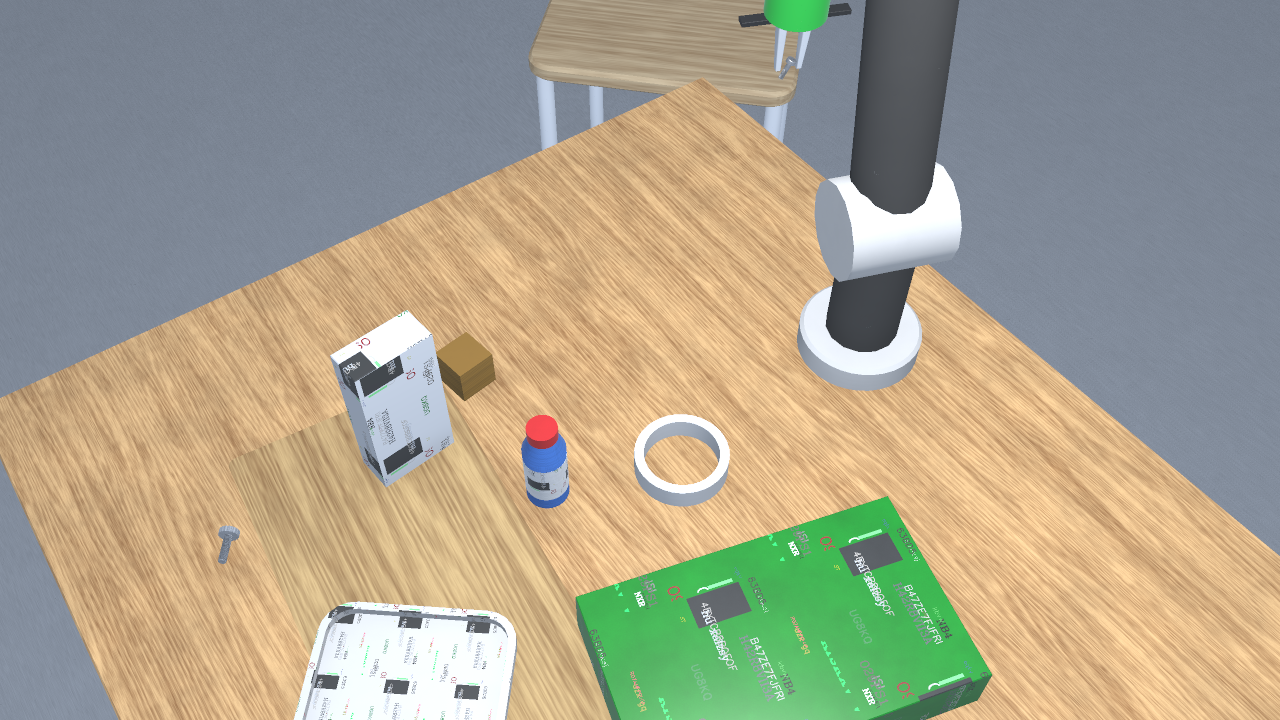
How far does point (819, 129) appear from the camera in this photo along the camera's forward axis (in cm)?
248.7

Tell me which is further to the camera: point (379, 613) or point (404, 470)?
point (404, 470)

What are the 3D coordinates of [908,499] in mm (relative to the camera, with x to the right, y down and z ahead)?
(266, 138, 1151)

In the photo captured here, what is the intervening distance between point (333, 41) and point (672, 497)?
6.276 ft

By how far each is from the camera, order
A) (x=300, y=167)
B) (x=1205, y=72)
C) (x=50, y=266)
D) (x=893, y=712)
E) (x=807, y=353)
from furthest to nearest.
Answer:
(x=1205, y=72)
(x=300, y=167)
(x=50, y=266)
(x=807, y=353)
(x=893, y=712)

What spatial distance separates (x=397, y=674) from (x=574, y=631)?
0.16 meters

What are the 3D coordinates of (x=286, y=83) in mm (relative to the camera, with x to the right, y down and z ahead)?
(-783, -612, 2573)

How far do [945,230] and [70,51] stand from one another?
90.14 inches

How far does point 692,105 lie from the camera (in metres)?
1.53

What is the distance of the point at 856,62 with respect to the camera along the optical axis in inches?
103.71

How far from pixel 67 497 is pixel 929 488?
0.85m

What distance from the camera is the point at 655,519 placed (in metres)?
1.13

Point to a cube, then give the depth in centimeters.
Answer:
(465,366), 119.6 centimeters

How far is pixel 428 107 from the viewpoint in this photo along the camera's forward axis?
8.282 feet

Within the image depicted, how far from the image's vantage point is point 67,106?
2.52 meters

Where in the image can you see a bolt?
(227, 538)

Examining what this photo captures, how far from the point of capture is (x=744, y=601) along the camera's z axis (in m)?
1.02

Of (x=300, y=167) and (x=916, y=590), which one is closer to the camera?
(x=916, y=590)

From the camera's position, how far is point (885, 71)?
991 mm
